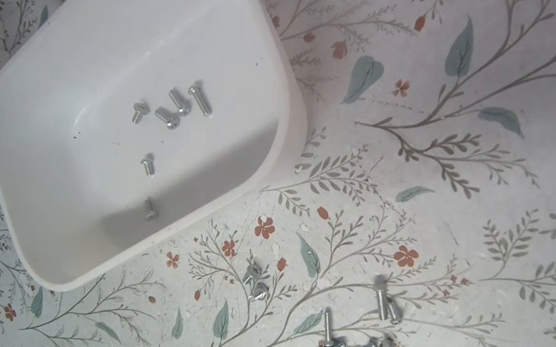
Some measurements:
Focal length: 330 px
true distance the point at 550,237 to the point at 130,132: 0.324 meters
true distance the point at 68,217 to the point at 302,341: 0.229 meters
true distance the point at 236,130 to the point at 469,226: 0.177 meters
